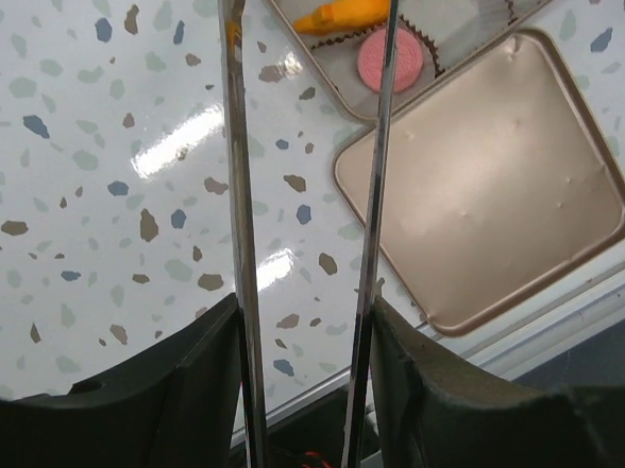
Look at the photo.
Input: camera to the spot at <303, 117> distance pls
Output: 31.3 centimeters
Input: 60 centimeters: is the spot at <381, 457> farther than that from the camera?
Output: No
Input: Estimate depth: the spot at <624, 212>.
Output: 32.0 centimeters
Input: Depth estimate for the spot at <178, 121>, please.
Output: 31.5 centimeters
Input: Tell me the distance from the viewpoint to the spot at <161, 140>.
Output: 31.9 centimeters
